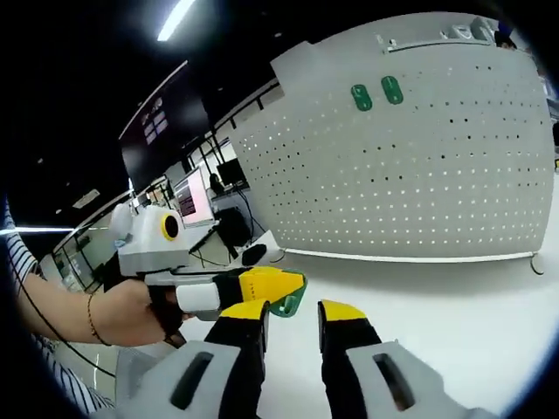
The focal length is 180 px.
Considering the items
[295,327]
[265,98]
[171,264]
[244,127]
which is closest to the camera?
[171,264]

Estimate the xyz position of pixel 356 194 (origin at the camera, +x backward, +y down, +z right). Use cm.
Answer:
(-31.8, -3.7, 12.0)

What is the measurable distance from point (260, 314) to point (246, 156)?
0.421 metres

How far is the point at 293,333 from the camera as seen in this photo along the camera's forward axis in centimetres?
27.8

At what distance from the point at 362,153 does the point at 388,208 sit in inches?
4.17

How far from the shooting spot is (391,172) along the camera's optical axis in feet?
0.847

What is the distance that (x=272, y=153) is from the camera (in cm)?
38.4

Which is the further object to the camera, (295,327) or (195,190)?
(195,190)

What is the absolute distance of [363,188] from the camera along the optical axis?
30.4cm

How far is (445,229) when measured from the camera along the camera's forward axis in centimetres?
23.5

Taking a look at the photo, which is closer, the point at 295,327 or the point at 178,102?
the point at 295,327

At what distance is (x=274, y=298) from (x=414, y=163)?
26.5 centimetres

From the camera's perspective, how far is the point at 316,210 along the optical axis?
396 mm

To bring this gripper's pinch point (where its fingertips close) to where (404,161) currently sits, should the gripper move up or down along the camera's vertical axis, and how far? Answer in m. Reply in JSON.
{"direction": "up", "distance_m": 0.138}

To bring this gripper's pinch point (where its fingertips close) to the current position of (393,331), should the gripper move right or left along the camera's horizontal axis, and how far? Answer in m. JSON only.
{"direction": "right", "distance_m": 0.143}

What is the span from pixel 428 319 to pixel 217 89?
12.925 ft

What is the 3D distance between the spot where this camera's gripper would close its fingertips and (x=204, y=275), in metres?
0.079

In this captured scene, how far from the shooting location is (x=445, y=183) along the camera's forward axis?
206 mm

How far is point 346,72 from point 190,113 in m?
0.539

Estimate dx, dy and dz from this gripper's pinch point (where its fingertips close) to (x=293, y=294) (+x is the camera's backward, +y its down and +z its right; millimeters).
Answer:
(1, 3, -9)

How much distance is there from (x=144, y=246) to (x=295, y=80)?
3103mm

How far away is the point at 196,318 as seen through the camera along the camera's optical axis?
0.388 meters

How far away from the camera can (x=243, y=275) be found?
0.122m

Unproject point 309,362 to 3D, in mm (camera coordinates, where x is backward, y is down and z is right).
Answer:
(-212, 224, 29)

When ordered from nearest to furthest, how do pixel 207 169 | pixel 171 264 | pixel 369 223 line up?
pixel 171 264
pixel 369 223
pixel 207 169

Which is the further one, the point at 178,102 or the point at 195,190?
the point at 195,190

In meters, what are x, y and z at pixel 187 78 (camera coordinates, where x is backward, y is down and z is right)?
(-0.449, -0.486, -0.368)
